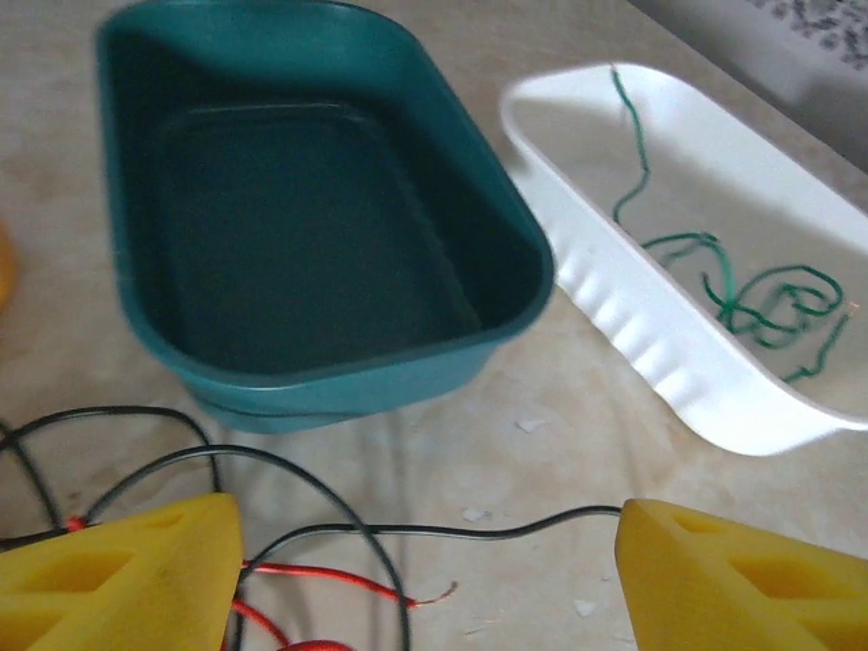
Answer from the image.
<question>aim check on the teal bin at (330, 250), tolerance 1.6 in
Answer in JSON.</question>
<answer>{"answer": false}</answer>
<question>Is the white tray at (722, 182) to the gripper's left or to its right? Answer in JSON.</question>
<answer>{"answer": "right"}</answer>
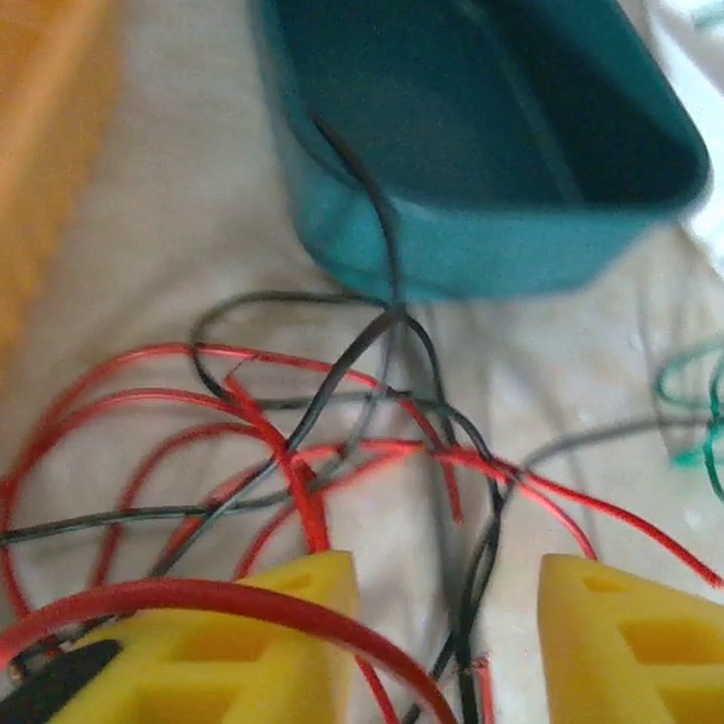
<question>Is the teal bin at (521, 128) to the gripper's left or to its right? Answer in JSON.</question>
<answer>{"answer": "right"}</answer>
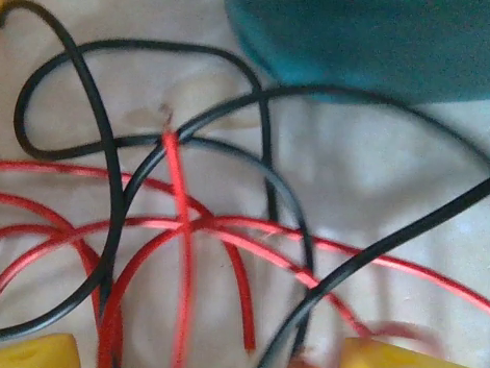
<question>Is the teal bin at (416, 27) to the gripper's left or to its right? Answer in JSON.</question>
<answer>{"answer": "right"}</answer>
